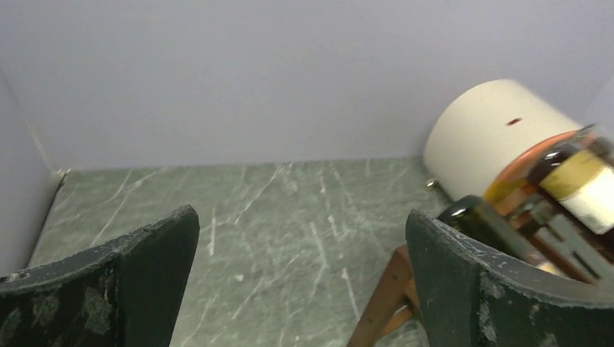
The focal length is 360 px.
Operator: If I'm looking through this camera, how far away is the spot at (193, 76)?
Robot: Approx. 64 cm
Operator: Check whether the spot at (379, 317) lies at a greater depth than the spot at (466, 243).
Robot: Yes
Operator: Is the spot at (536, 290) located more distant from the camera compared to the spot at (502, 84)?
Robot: No
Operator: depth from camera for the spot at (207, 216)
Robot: Approx. 68 cm
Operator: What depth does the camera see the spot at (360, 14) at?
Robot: Approx. 60 cm
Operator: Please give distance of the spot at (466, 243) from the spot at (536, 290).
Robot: Approx. 4 cm
